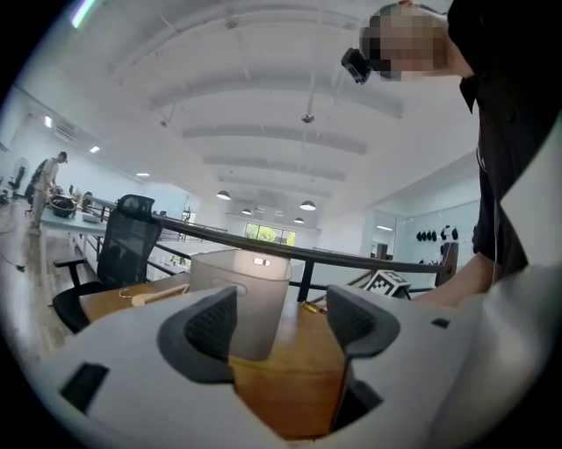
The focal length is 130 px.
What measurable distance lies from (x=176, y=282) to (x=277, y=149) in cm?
409.6

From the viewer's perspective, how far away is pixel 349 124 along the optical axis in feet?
7.525

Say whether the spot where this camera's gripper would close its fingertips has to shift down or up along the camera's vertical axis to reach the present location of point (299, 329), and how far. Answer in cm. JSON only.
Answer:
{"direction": "down", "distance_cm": 34.2}

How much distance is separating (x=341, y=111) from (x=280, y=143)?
182.4 centimetres

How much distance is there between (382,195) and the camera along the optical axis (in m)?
2.236

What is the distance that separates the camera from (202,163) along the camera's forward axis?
4.605 m

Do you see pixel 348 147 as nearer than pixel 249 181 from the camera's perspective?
Yes

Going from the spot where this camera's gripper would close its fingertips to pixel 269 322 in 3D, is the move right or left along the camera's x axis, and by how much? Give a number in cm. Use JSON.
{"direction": "left", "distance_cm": 3.1}

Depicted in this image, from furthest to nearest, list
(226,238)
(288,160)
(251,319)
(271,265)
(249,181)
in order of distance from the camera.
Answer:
(249,181)
(288,160)
(226,238)
(271,265)
(251,319)

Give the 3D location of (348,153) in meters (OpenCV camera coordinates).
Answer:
(1.879, -1.918, 3.192)

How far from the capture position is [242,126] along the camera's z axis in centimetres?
300.5

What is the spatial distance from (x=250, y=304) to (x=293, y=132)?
371.1cm

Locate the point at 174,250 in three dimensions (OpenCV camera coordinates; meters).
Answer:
(-0.829, 0.215, 0.868)

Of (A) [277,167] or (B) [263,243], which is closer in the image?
(B) [263,243]

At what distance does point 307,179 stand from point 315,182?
375 millimetres

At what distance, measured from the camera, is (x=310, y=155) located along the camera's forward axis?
3.706 m

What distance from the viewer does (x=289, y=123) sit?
8.821 feet

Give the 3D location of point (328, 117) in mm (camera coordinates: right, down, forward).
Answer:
(1029, -2249, 2272)

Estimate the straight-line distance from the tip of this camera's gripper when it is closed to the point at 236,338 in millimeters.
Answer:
267

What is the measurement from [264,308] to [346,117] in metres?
3.334

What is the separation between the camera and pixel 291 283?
2.621 ft

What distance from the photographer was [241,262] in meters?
0.582

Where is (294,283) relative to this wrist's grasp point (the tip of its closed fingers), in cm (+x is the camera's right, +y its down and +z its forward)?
(8.4, 33.5, 68.8)

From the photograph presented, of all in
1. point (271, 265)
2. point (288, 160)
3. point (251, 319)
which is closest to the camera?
point (251, 319)

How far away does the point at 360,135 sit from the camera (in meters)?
2.490

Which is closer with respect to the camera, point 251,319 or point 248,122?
point 251,319

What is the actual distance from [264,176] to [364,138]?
3.817 meters
